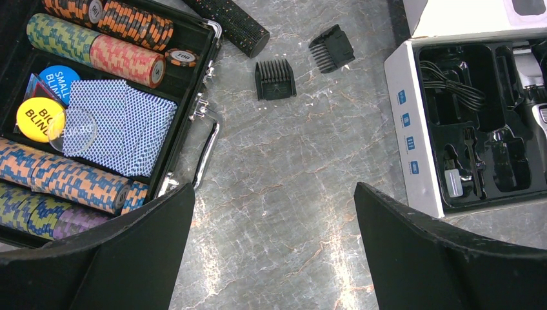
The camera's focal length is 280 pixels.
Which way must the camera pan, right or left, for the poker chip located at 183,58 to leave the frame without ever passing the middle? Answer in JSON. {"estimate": "right"}
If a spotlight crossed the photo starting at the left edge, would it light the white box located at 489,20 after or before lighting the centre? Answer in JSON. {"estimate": "after"}
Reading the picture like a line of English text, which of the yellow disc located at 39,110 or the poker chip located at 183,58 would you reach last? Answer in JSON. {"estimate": "the poker chip"}
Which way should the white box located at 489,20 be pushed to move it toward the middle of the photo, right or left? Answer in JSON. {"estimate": "left"}
